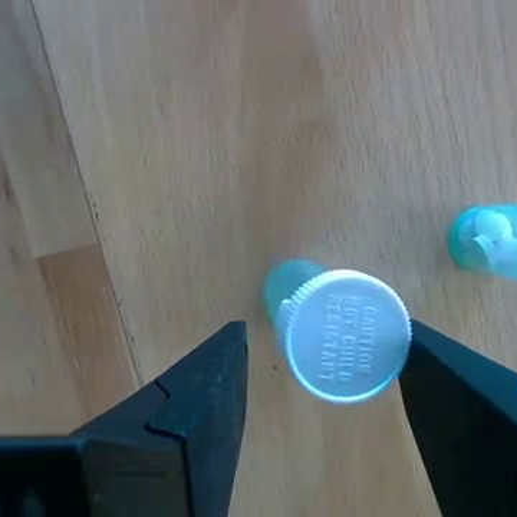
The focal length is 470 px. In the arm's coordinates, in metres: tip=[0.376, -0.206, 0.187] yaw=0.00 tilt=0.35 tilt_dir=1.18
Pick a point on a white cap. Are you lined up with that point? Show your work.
White cap: at (343, 318)
Where the gripper would land: (330, 338)
Gap right in the image ~ -0.002 m
Gap up in the image ~ 0.007 m
Image right, in the arm's axes = (cos(yaw), sin(yaw)) = (cos(0.00), sin(0.00)) = (1.000, 0.000)
Image up, in the arm's axes = (-sin(yaw), cos(yaw)) = (0.000, 1.000)
Move = gap right * image right + gap up * image up = -0.002 * (1.000, 0.000) + 0.007 * (0.000, 1.000) = (-0.002, 0.007) m
New position = tip + move = (0.376, -0.206) + (-0.002, 0.007) = (0.374, -0.199) m
Length of the move = sqrt((-0.002)**2 + 0.007**2) = 0.007 m
Lined up (within 0.02 m)? 0.007 < 0.02, so yes
